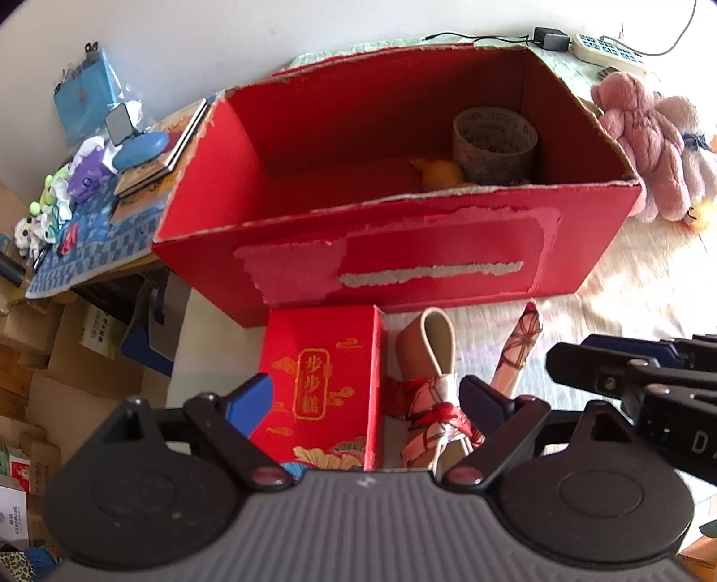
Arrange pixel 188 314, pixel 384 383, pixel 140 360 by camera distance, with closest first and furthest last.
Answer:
pixel 384 383 < pixel 188 314 < pixel 140 360

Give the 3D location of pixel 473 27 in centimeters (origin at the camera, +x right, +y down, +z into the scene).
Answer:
(20.6, -52.3, 46.4)

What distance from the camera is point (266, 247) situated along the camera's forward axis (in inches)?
6.71

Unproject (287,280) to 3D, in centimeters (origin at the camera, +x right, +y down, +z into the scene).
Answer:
(-5.0, -1.0, 20.5)

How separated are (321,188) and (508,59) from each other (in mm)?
228

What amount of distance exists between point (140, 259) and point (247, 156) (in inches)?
8.98

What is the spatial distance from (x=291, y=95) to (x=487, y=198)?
0.22 m

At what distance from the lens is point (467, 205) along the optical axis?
0.482 ft

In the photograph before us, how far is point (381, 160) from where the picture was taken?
33.3 cm

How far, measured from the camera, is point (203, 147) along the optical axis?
22.2 cm

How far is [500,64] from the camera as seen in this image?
0.23 metres

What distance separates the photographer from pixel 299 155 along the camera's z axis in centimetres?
32.6

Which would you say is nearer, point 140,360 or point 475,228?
point 475,228

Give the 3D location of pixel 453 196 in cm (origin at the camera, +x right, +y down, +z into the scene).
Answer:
(3.9, -4.5, 14.2)

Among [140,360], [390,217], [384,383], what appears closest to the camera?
[390,217]

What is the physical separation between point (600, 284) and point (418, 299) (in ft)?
0.54

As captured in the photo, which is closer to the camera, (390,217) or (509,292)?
(390,217)

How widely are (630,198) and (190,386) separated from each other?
36.0 centimetres

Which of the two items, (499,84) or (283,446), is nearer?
(283,446)

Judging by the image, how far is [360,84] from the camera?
0.26 m

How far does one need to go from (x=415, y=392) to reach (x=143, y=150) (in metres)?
0.54

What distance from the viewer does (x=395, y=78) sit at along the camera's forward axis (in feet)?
0.81

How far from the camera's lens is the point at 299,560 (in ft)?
0.12
